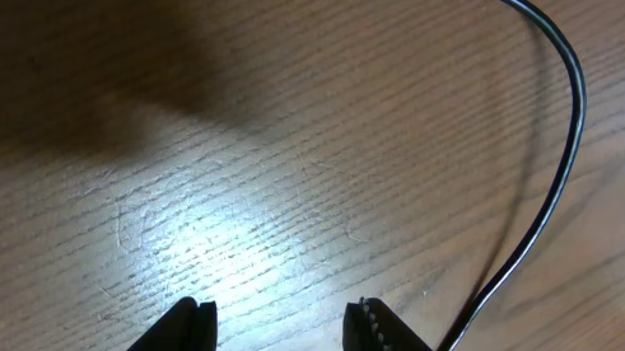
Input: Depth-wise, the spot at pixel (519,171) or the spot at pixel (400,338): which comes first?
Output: the spot at pixel (400,338)
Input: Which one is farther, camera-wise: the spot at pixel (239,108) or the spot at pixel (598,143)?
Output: the spot at pixel (598,143)
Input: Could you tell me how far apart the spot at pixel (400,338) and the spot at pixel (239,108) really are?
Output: 3.5 inches
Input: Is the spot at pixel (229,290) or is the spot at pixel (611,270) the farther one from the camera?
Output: the spot at pixel (611,270)
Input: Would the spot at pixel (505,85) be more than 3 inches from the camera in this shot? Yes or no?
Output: yes
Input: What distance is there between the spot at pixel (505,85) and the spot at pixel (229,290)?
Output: 5.4 inches
